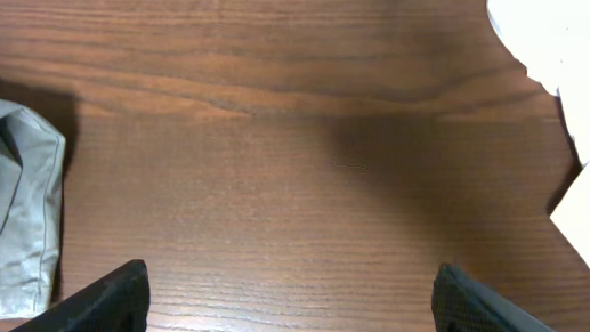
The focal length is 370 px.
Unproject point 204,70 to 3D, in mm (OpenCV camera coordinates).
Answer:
(-70, -75, 286)

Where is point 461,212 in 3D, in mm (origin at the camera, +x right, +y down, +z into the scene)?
(116, 33, 260)

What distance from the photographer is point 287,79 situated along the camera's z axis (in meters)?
0.283

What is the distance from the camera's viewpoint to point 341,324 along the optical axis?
248 millimetres

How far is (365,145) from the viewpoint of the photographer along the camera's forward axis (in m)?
0.271

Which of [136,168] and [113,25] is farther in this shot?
[113,25]

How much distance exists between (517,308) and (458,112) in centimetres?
22.8

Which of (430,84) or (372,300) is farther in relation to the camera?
(430,84)

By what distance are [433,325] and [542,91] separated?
18.9 centimetres

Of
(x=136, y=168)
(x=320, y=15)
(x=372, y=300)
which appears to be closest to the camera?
(x=372, y=300)

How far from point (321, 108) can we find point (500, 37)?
150 mm

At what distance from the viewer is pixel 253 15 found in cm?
29.4

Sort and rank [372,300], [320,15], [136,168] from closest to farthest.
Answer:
[372,300] → [136,168] → [320,15]

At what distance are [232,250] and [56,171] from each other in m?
0.143

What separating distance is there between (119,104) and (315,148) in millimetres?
155

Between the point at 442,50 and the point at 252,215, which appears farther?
the point at 442,50

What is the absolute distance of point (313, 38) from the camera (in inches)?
11.38

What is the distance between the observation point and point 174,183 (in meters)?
0.270

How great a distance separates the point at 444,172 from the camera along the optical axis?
26.5 centimetres

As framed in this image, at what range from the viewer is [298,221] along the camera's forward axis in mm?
262

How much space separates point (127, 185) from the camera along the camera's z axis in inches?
10.64

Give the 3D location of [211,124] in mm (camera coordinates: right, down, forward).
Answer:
(-63, -31, 277)

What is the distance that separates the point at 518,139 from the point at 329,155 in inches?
5.44
